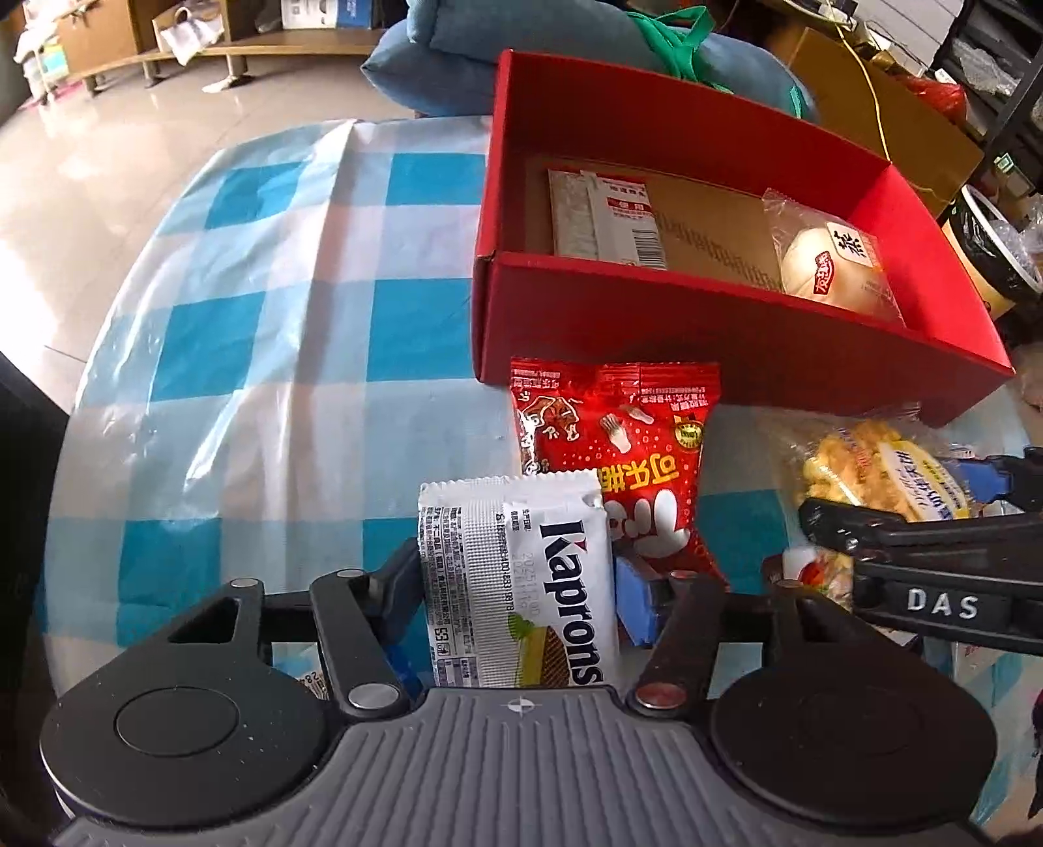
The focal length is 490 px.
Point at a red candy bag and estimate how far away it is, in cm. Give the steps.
Location: (620, 457)
Edge pixels: (522, 467), (700, 472)
Span in the image = √((700 − 522)² + (472 − 467)²) = 178 px
Actual span ≈ 5.9 cm
Distance = focal length × actual span / span in the image = 490 × 5.9 / 178 = 16.2 cm
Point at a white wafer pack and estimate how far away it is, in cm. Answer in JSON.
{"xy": [515, 580], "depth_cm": 13.0}
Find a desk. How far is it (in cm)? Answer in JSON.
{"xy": [261, 365], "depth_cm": 18.0}
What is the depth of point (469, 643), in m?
0.129
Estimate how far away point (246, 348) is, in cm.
18.3
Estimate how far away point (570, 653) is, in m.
0.128
